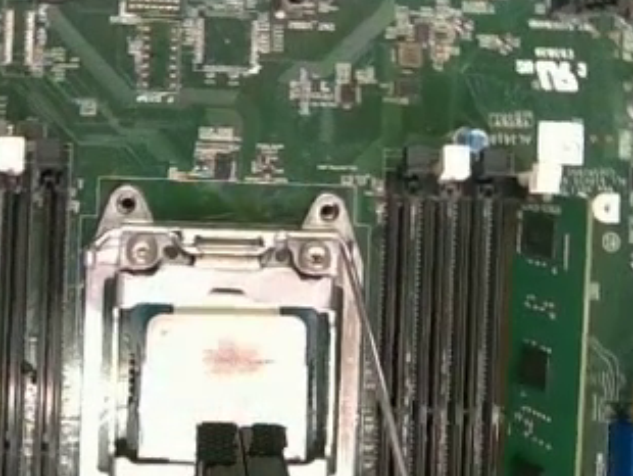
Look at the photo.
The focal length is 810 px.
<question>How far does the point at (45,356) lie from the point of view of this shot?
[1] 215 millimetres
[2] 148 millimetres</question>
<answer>1</answer>
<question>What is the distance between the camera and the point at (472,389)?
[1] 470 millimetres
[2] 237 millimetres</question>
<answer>2</answer>
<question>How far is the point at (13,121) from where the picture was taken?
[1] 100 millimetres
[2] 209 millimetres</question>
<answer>2</answer>
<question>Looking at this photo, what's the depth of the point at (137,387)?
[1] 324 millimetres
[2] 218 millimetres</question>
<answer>2</answer>
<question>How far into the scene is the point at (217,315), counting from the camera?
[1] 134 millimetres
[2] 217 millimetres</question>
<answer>2</answer>
